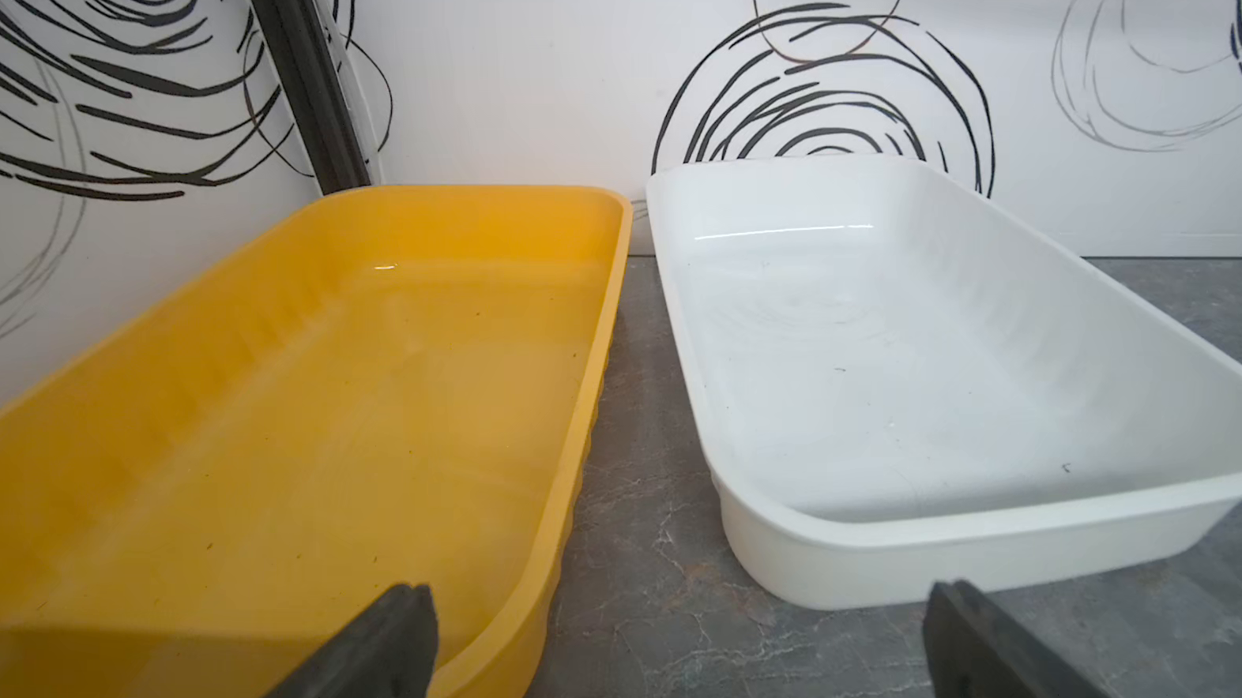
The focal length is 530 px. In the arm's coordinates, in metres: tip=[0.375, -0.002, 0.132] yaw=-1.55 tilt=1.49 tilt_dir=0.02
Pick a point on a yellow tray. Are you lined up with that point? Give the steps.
Yellow tray: at (325, 432)
Spot straight below the gripper: below the image
Offset right in the image ≈ -0.202 m
Offset up in the image ≈ 0.171 m
Image right, in the arm's axes = (cos(yaw), sin(yaw)) = (cos(-1.55), sin(-1.55)) = (0.021, -1.000)
Image up, in the arm's axes = (-sin(yaw), cos(yaw)) = (1.000, 0.021)
Move = offset right × image right + offset up × image up = -0.202 × (0.021, -1.000) + 0.171 × (1.000, 0.021) = (0.167, 0.206) m
Goal = tip + move = (0.375, -0.002) + (0.167, 0.206) = (0.542, 0.204) m
Length of the move = √(0.167² + 0.206²) = 0.265 m
Lined up (within 0.02 m)? 0.265 ≥ 0.02, so no
